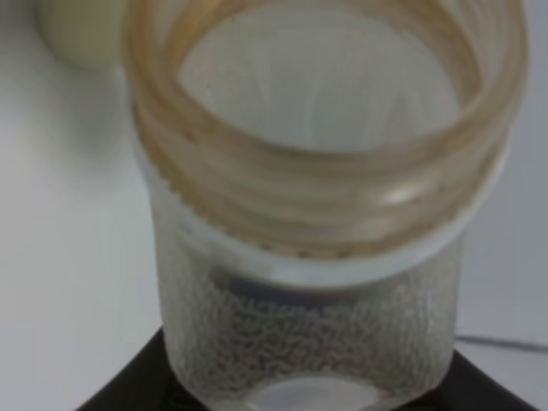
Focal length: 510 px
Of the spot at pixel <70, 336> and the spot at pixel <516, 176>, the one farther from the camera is the spot at pixel <516, 176>.
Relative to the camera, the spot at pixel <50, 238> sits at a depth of 9 in.
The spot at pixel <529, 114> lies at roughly 11 in from the camera.
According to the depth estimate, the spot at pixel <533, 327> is 12 in from the camera.
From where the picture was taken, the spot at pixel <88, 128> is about 10 in away.
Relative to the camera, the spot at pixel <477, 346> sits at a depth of 13 in.
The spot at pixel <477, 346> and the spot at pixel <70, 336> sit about 10 in from each other.
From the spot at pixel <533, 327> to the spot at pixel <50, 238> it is 11 in.
